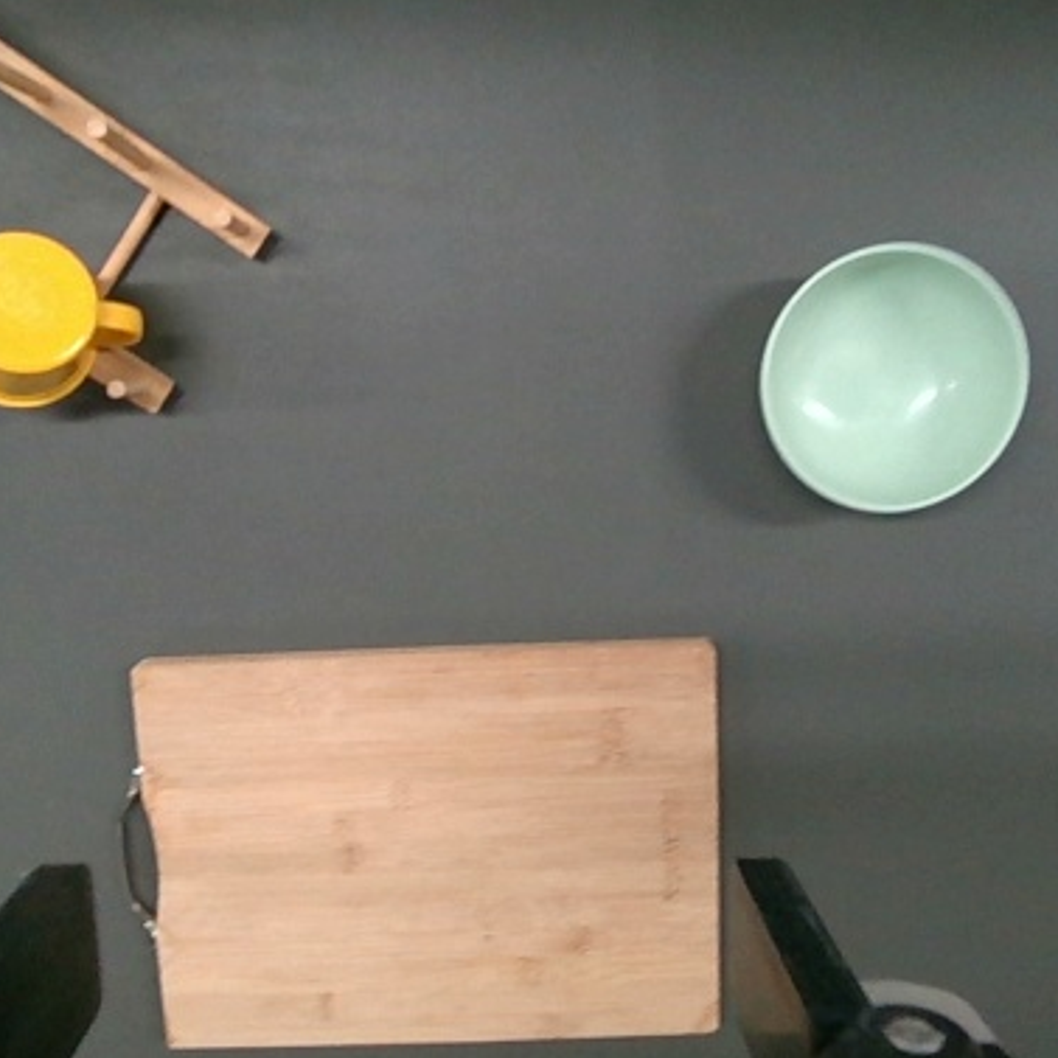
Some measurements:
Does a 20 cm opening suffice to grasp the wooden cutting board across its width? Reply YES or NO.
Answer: NO
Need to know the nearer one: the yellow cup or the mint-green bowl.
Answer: The yellow cup
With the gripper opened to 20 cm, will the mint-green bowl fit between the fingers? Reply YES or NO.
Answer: YES
